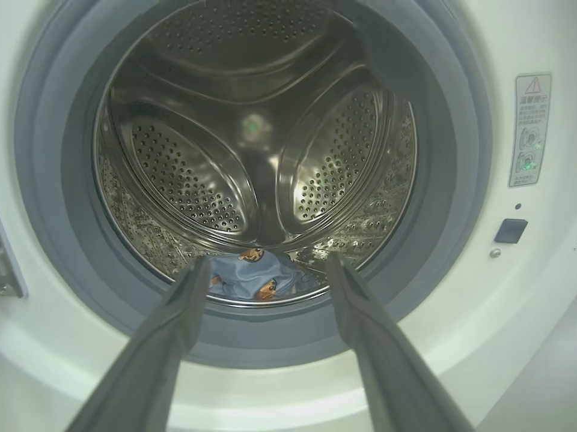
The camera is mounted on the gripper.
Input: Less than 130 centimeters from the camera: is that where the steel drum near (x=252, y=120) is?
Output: yes
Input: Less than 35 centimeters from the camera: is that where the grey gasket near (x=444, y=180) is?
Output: yes
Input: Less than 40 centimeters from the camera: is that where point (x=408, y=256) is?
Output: yes
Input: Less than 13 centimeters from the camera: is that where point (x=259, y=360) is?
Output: no
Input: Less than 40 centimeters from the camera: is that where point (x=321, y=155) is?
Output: no
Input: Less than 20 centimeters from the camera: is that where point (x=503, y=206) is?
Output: no
